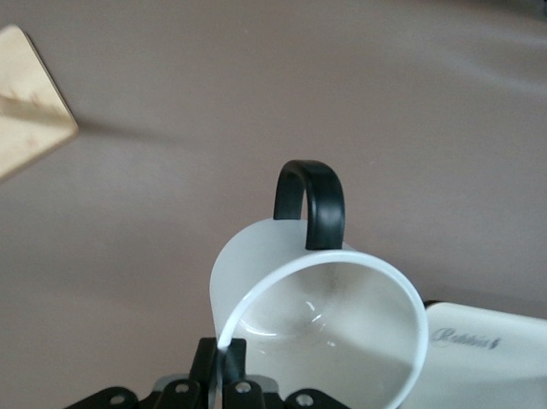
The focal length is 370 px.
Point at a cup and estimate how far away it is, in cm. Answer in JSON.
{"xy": [329, 318], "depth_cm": 21.1}
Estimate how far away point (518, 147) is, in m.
0.476
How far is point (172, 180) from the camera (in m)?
0.494
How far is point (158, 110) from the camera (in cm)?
49.1
